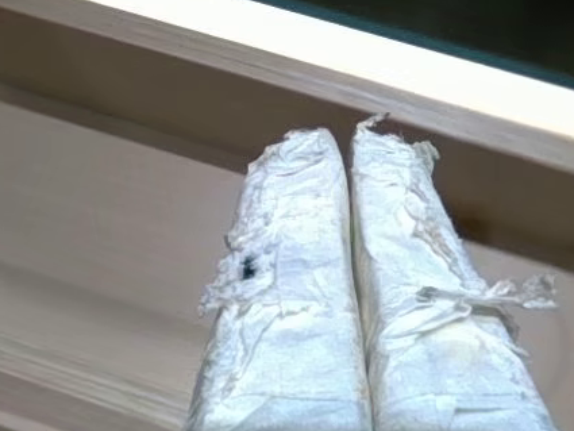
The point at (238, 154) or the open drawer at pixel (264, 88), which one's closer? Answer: the open drawer at pixel (264, 88)
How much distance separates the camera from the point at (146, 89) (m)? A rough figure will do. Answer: 0.50 m
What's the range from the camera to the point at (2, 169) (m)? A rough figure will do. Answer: 0.55 m
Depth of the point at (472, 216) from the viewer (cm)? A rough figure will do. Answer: 53 cm
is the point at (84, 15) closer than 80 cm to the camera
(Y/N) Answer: Y
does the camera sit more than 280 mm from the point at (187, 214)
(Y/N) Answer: Y
